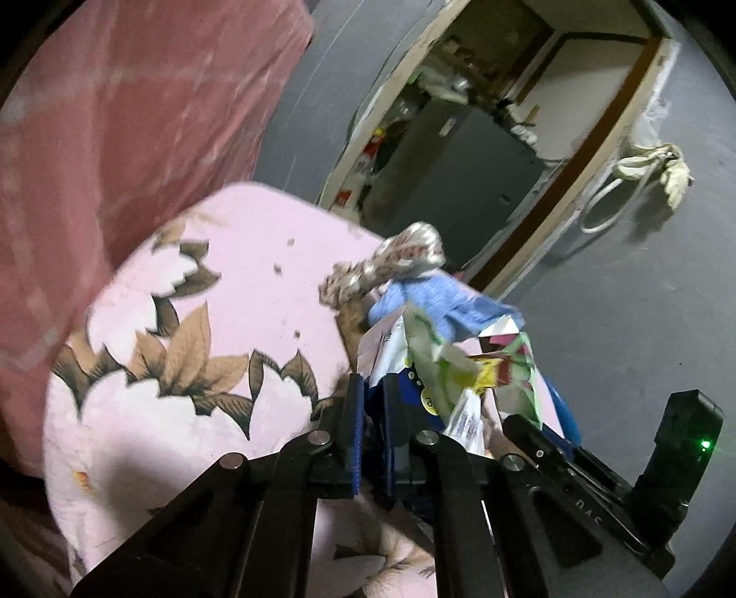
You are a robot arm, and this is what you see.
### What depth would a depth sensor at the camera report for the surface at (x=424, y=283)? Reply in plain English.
Looks like 223 millimeters.

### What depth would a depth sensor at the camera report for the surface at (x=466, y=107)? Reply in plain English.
Looks like 882 millimeters.

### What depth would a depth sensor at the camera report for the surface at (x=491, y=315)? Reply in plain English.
Looks like 231 millimeters.

